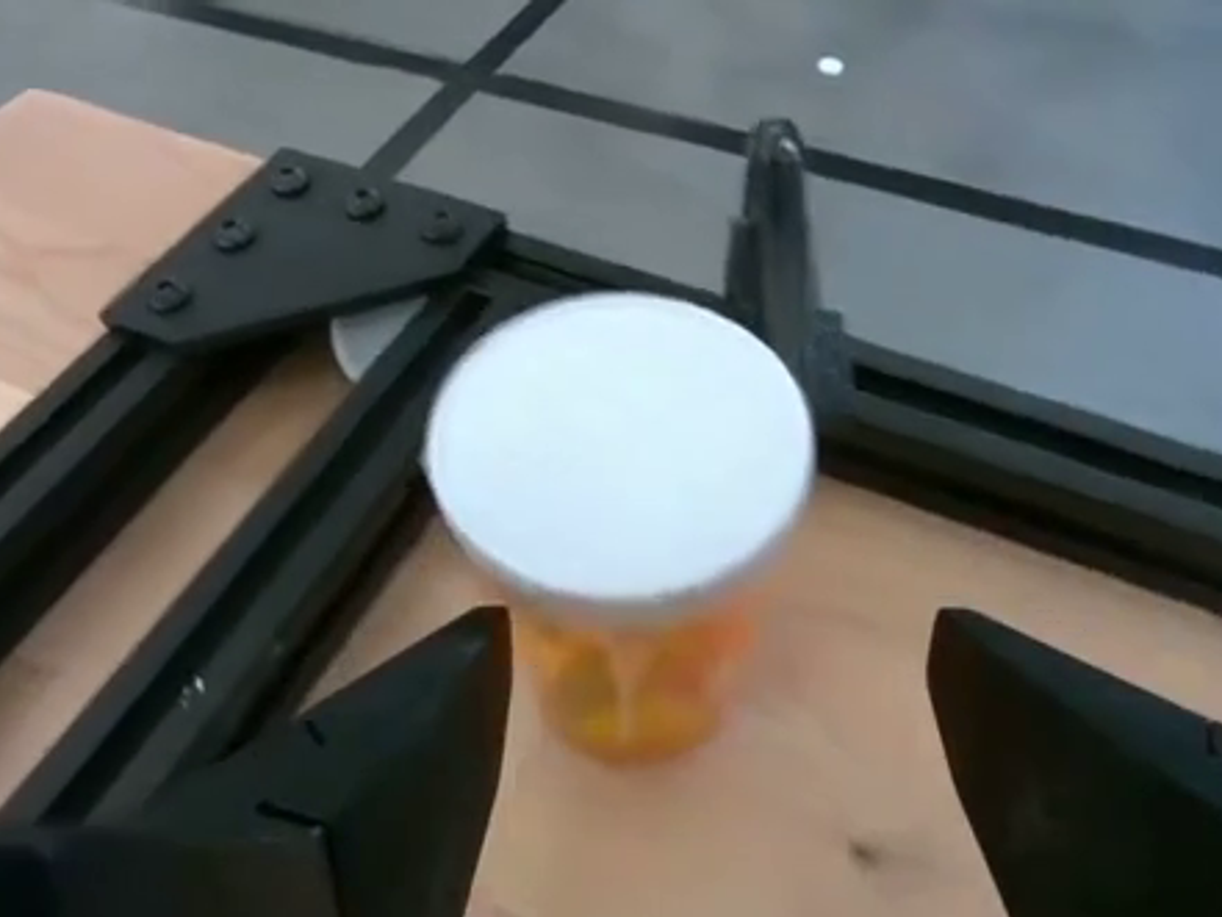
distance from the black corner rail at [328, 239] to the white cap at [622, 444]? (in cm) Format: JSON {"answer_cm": 11.8}
